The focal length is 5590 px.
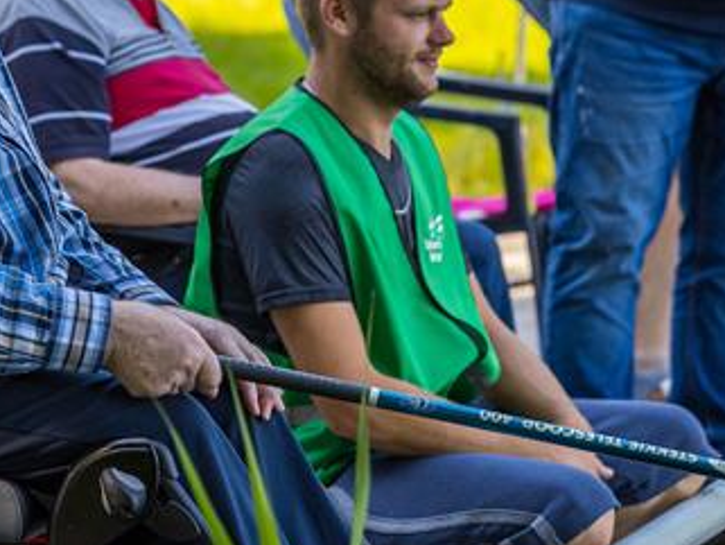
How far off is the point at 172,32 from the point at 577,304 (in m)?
0.96

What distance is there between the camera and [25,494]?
6497 millimetres

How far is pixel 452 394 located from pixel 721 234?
2.27 metres

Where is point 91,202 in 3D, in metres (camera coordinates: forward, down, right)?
(8.70, -0.11, -0.42)

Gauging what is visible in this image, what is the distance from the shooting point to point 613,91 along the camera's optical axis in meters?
9.70

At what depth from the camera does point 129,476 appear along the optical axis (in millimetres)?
6294

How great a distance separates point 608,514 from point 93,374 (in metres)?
0.98

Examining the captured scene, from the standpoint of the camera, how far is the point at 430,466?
7.29m

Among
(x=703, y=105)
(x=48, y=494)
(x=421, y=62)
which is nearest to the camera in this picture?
(x=48, y=494)

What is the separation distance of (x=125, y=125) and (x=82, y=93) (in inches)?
13.2

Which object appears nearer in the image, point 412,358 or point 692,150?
point 412,358

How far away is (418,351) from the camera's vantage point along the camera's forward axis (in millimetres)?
7696

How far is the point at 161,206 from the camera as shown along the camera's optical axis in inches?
347

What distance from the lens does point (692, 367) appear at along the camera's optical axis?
405 inches

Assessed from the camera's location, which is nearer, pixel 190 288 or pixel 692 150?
pixel 190 288

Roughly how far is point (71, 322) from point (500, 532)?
0.92 metres

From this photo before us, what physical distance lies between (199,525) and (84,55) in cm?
279

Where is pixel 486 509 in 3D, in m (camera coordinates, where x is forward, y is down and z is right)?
(7.16, 0.30, 0.16)

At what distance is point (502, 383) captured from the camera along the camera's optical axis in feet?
26.3

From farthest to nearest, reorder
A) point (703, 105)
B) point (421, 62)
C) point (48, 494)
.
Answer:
point (703, 105)
point (421, 62)
point (48, 494)

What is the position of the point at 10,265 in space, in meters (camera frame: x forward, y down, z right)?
(6.71, -0.01, -0.42)

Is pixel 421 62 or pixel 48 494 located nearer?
pixel 48 494

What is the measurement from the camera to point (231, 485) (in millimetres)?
6377
